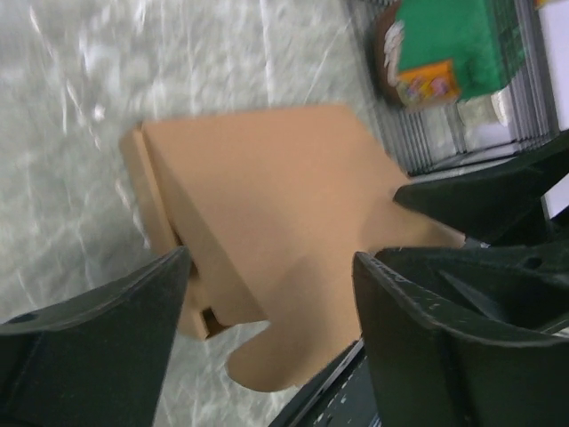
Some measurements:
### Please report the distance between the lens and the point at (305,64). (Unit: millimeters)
I'd say 336 millimeters.

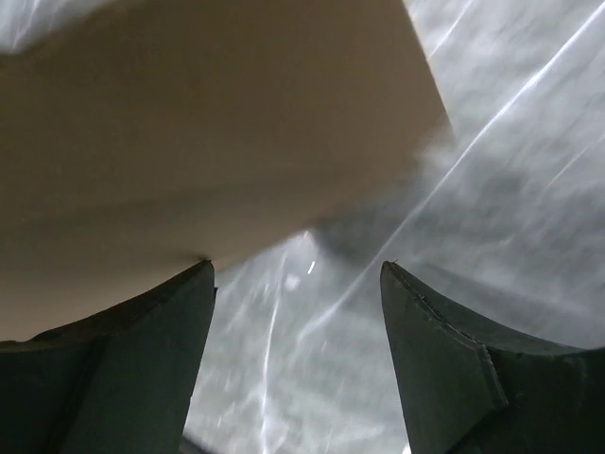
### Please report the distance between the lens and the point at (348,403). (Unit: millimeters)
I'd say 200 millimeters.

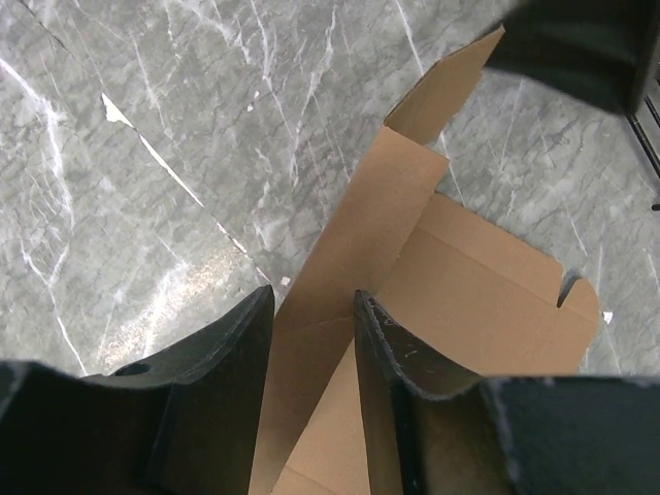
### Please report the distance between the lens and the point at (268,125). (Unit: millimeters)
I'd say 278 millimeters.

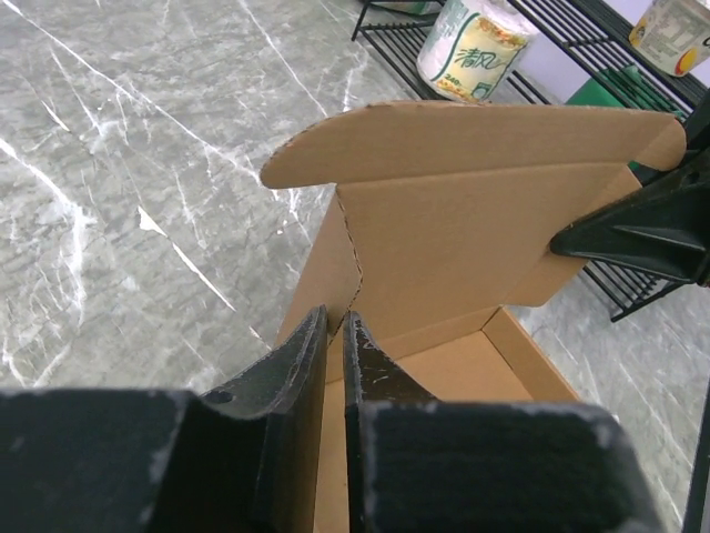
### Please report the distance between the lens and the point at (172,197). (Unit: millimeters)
I'd say 310 millimeters.

